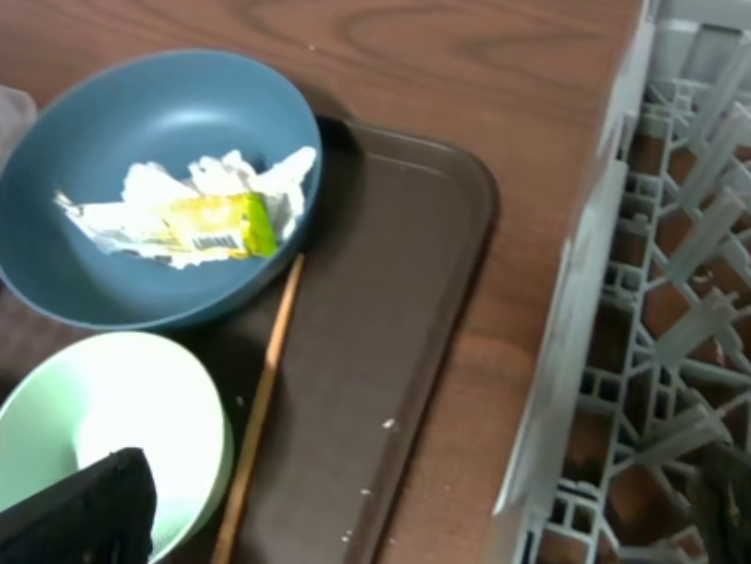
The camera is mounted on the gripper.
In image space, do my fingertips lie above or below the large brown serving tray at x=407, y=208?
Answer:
The fingertips appear below the large brown serving tray at x=407, y=208 in the image.
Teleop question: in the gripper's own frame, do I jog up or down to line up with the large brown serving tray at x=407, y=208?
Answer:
The gripper should go down.
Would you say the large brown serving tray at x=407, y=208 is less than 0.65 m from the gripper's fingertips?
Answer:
yes
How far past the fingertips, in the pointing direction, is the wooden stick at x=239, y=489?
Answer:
Something like 15.3 cm.
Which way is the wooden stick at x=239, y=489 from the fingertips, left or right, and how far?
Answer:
That's 9.5 cm left.
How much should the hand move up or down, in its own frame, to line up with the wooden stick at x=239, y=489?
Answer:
The gripper should go 14.8 cm down.
